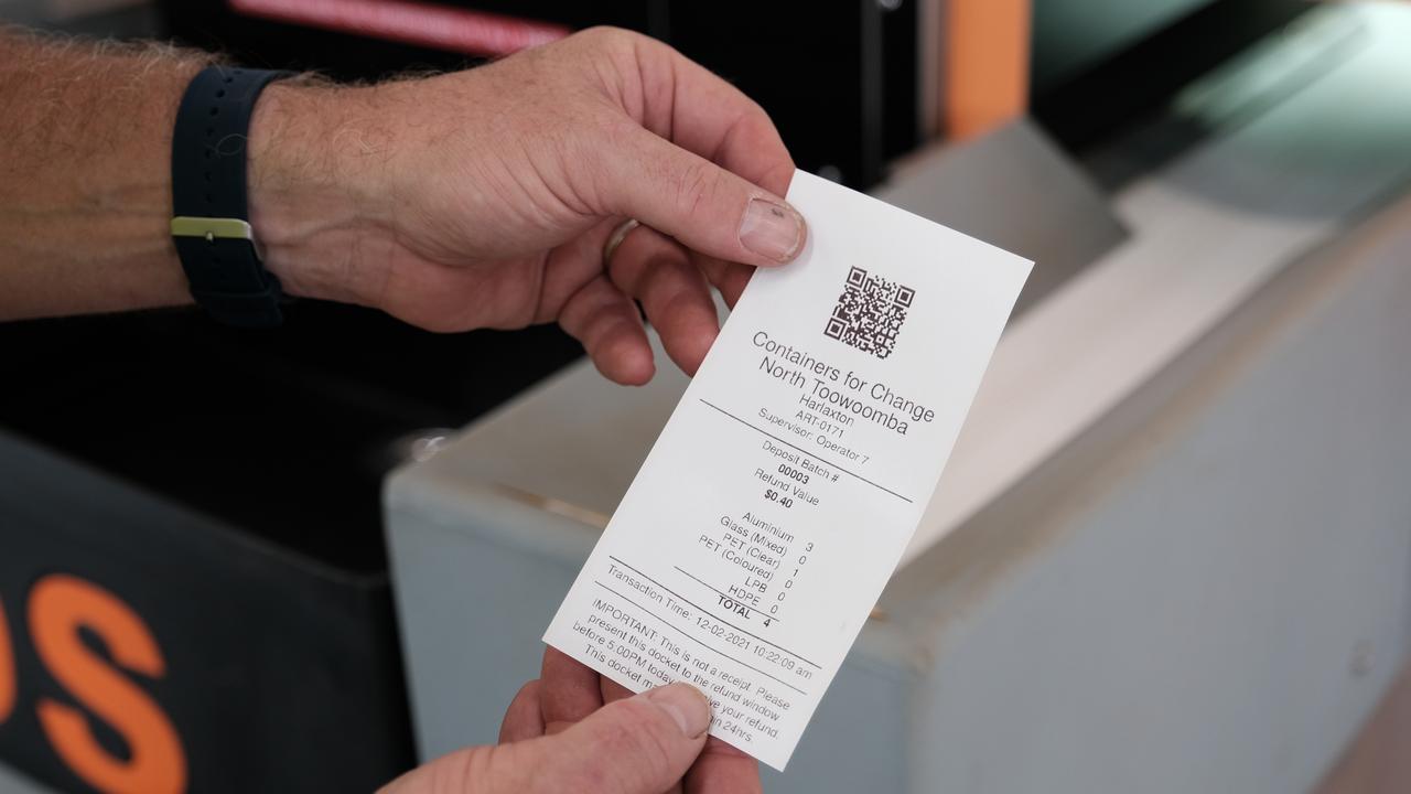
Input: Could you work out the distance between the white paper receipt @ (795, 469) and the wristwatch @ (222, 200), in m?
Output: About 0.234 metres.
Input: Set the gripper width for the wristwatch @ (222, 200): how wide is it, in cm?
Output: About 2.4 centimetres.
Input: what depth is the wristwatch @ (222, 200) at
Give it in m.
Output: About 0.744 metres.
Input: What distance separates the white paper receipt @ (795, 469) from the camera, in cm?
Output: About 63.6 centimetres.
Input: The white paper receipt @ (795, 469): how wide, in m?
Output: About 0.076 metres.
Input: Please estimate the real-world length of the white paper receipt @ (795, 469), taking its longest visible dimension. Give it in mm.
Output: About 151 millimetres.
